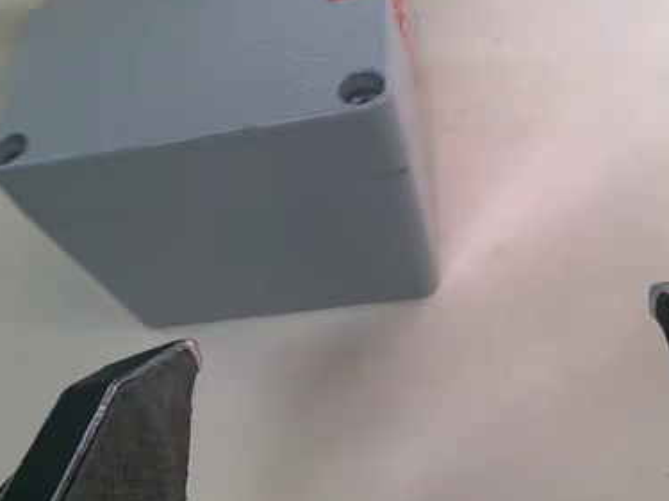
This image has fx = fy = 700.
Query: Quick one: depth of the point at x=138, y=464?
Result: 8.1cm
Query: Measure how far the point at x=341, y=223 and the point at x=391, y=387 are from each other.
Result: 3.3cm
Query: Compare the depth of the point at x=598, y=111 and the point at x=325, y=184; which is closer to the camera?
Result: the point at x=325, y=184
Query: What's the depth to the point at x=528, y=466?
Result: 11.9cm
Query: What's the length of the vector from the point at x=598, y=111 to the point at x=325, y=184?
Result: 7.9cm
Query: what's the real distance the point at x=327, y=361 to the point at x=528, y=466
Result: 4.4cm
Query: Estimate how far from the lens the point at x=341, y=223 is.
Result: 12.7cm
